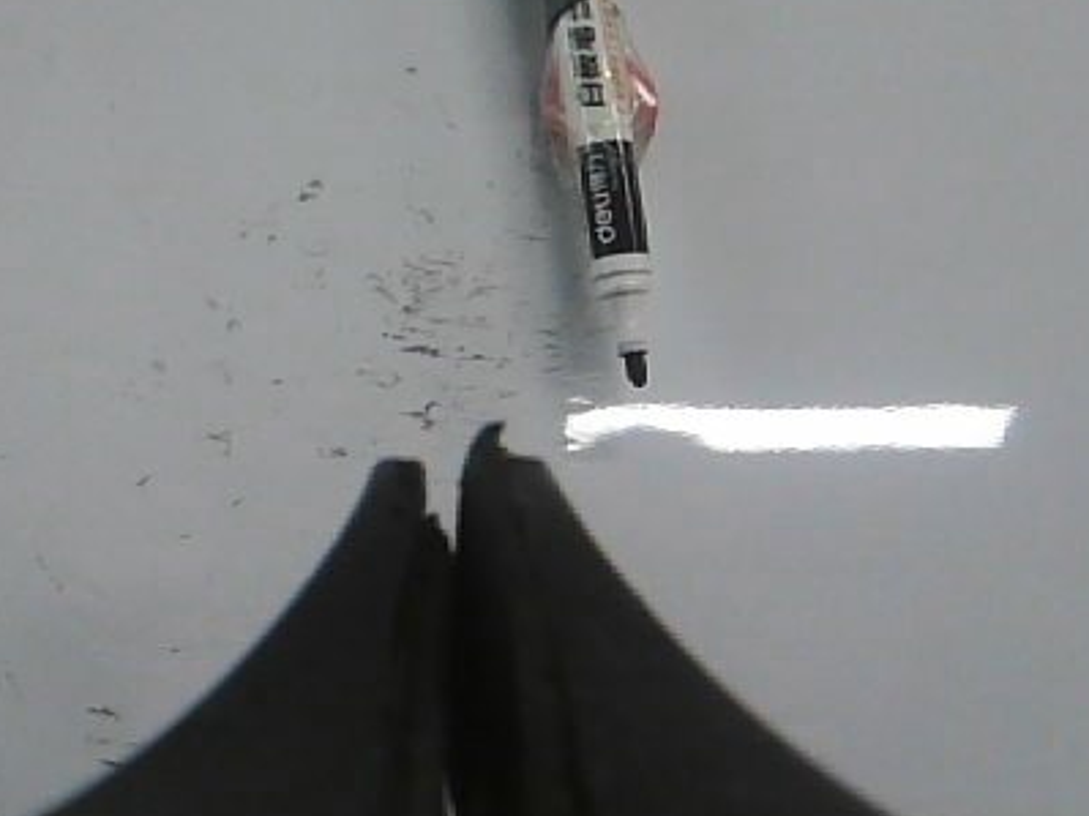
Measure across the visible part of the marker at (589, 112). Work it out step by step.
Actual span ≈ 2.8 cm
Edge pixels: (541, 118), (655, 106)
Span in pixels = √((655 - 541)² + (118 - 106)²) = 115 px
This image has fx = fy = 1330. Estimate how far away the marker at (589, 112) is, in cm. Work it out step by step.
Depth = focal length · actual span / span in pixels = 1330 · 2.8 / 115 = 32.4 cm
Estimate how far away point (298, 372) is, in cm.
33.5
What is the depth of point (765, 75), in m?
0.350
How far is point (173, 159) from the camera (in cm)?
34.5
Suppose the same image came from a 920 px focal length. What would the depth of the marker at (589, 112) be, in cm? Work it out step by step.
Depth = focal length · actual span / span in pixels = 920 · 2.8 / 115 = 22.4 cm
